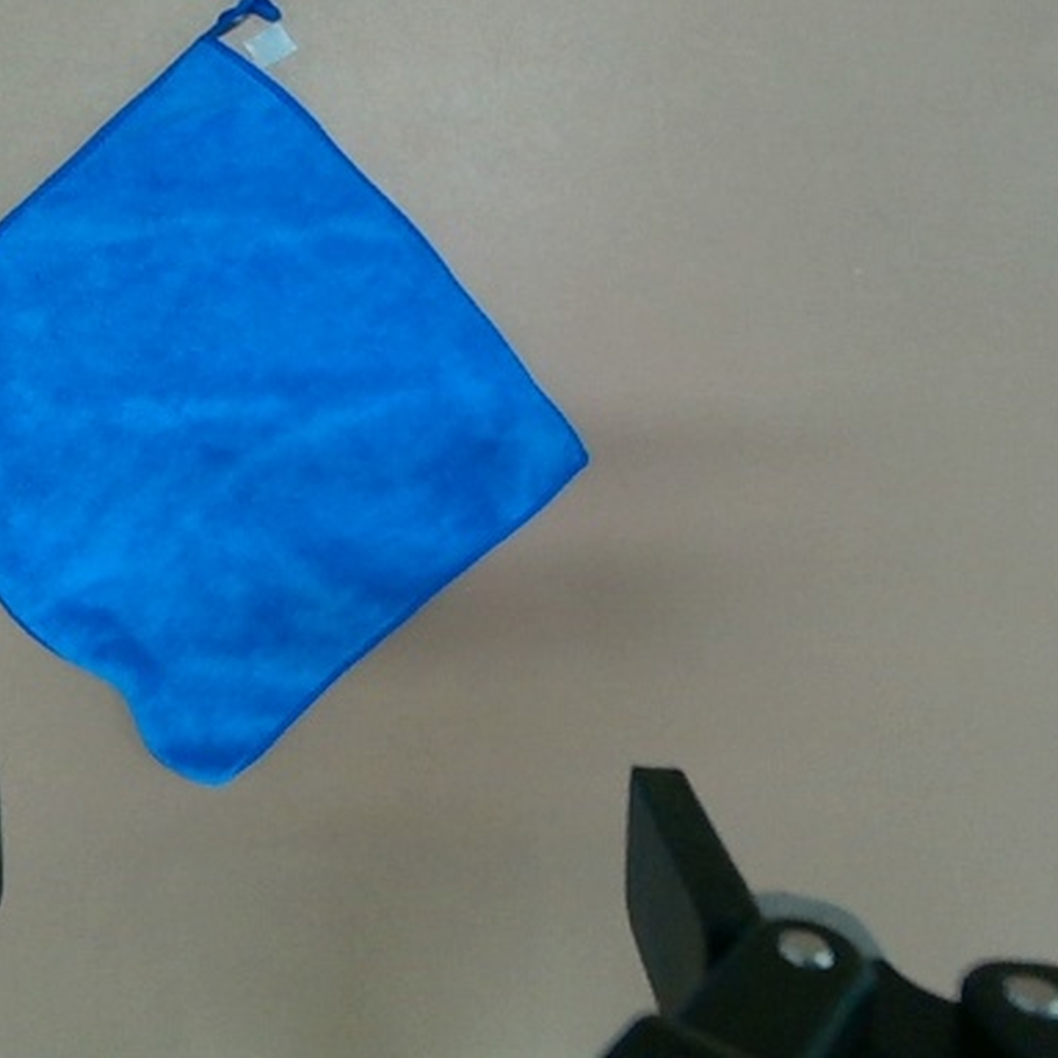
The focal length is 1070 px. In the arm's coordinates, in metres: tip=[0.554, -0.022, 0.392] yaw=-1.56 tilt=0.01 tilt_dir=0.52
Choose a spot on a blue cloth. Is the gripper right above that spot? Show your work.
Blue cloth: at (205, 410)
Going straight down, the gripper lands at: (369, 433)
Gap right in the picture ≈ -0.084 m
Gap up in the picture ≈ 0.013 m
Picture right, in the arm's axes = (cos(yaw), sin(yaw)) = (cos(-1.56), sin(-1.56)) = (0.011, -1.000)
Picture up, in the arm's axes = (-sin(yaw), cos(yaw)) = (1.000, 0.011)
Move = gap right × picture right + gap up × picture up = -0.084 × (0.011, -1.000) + 0.013 × (1.000, 0.011) = (0.012, 0.084) m
Target = tip + move = (0.554, -0.022) + (0.012, 0.084) = (0.566, 0.062) m
Distance to move = √(0.012² + 0.084²) = 0.085 m
Lined up (within 0.02 m)? 0.085 ≥ 0.02, so no
